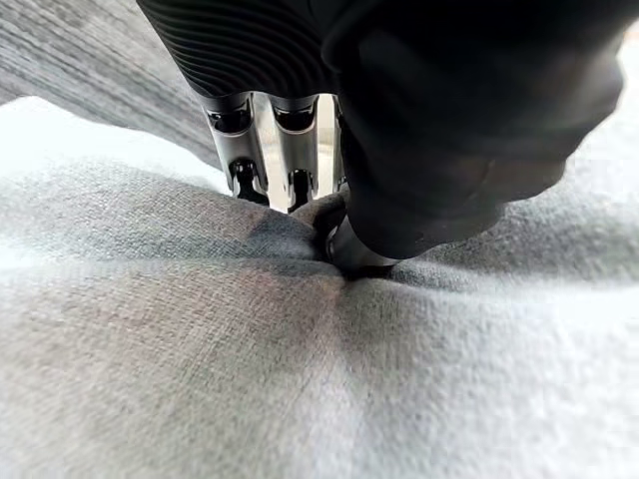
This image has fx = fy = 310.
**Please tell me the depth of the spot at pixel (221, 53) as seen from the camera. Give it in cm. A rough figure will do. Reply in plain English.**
Somewhere near 8 cm.

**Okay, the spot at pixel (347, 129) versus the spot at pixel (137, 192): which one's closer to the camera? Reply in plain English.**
the spot at pixel (347, 129)

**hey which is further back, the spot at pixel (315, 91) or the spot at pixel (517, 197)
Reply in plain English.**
I'd go with the spot at pixel (315, 91).

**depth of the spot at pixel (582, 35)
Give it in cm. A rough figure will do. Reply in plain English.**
Approximately 4 cm.

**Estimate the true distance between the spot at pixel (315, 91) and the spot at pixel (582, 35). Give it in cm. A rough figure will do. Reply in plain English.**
It comes to 6 cm.

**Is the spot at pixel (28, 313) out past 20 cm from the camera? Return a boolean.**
false

